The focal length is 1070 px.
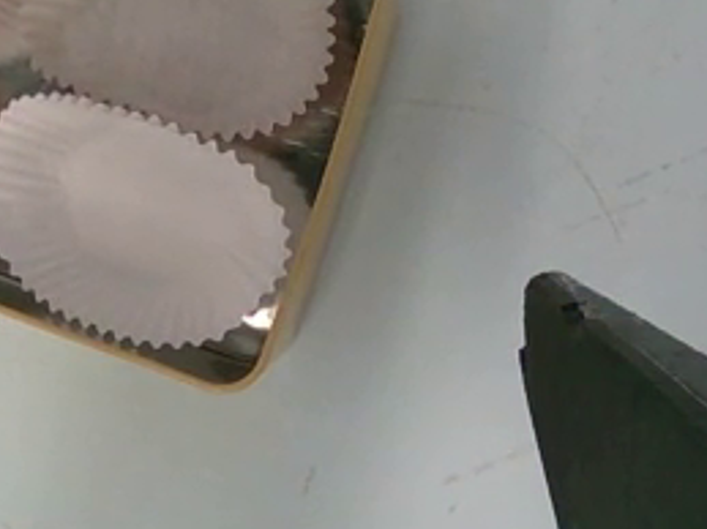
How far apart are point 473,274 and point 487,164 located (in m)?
0.030

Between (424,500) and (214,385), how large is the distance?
0.074m

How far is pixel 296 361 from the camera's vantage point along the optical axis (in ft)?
1.003

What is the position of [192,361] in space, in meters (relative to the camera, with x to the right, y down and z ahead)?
(-0.042, 0.025, 0.274)

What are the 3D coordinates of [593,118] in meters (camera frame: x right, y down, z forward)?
(0.064, -0.040, 0.293)

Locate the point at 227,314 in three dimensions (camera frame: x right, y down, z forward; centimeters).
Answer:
(-3.3, 1.3, 27.5)

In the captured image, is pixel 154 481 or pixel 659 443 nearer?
pixel 659 443

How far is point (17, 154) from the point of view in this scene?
0.286 metres

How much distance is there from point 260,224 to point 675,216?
0.364 ft

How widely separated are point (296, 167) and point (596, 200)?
0.271ft

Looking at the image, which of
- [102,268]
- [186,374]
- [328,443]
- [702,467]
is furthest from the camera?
[328,443]

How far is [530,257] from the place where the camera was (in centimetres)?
29.7

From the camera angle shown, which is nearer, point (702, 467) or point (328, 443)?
point (702, 467)

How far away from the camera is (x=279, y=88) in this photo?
0.273 m

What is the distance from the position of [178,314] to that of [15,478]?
84mm

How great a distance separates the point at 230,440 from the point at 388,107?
105 millimetres

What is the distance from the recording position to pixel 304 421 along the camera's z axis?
0.306m

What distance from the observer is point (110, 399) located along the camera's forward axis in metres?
0.311

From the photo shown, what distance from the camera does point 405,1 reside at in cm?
29.5

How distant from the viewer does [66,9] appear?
0.280 metres

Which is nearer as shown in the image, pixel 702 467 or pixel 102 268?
pixel 702 467

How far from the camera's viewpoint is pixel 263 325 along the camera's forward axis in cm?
27.4

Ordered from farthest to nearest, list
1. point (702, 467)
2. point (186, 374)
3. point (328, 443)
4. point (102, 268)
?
point (328, 443) > point (102, 268) > point (186, 374) > point (702, 467)
